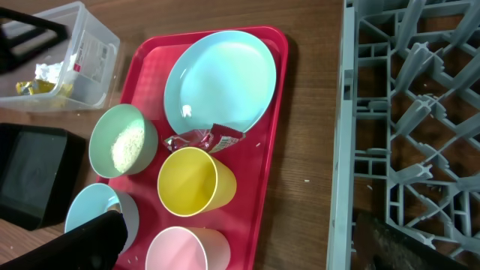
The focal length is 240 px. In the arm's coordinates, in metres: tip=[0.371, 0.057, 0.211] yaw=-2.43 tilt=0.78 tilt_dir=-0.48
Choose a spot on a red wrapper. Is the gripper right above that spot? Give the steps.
Red wrapper: pixel (204, 139)
Going straight down, the gripper lands at: (301, 212)
Offset right in the picture ≈ -0.103 m
Offset up in the picture ≈ 0.085 m
Picture right, in the arm's axes = (cos(yaw), sin(yaw)) = (cos(-2.43), sin(-2.43)) = (-0.757, -0.653)
Picture up, in the arm's axes = (-sin(yaw), cos(yaw)) = (0.653, -0.757)
Move = offset right * picture right + offset up * picture up = -0.103 * (-0.757, -0.653) + 0.085 * (0.653, -0.757) = (0.133, 0.003) m
Target = tip + move = (0.371, 0.057) + (0.133, 0.003) = (0.504, 0.060) m
Length of the move = sqrt(0.133^2 + 0.003^2) = 0.133 m
Lined up (within 0.02 m)? 0.133 >= 0.02, so no
